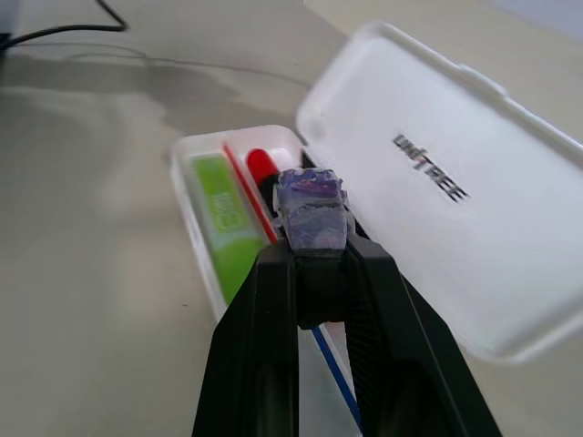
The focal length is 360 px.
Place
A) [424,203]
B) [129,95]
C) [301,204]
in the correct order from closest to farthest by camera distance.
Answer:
1. [301,204]
2. [424,203]
3. [129,95]

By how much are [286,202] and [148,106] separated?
239 mm

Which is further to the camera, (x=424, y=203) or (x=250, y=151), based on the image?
(x=250, y=151)

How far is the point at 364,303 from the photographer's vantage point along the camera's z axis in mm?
70

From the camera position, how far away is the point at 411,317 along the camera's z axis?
6.5 centimetres

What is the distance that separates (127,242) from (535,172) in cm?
19.4

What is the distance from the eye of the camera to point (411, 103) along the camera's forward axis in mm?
183

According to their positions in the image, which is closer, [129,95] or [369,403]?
[369,403]

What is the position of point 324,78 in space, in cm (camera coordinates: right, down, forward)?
(2.4, -9.1, 23.3)

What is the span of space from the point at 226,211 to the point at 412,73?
0.12 m

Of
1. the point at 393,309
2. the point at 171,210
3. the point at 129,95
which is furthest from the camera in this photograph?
the point at 129,95

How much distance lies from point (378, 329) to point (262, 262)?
0.088ft

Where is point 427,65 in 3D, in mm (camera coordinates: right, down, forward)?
(71, -78, 180)

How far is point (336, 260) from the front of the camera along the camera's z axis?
83 millimetres

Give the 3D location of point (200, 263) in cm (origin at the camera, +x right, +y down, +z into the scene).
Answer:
(-4.5, 2.3, 18.8)

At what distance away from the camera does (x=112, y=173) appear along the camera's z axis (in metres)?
0.23

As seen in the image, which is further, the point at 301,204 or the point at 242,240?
the point at 242,240

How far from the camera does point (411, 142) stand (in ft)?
0.59

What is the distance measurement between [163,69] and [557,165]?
31.6cm

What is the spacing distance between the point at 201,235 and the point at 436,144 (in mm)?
123

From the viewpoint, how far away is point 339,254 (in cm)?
8.4

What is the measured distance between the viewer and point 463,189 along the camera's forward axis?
0.16 meters

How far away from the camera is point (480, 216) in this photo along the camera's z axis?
0.15 metres
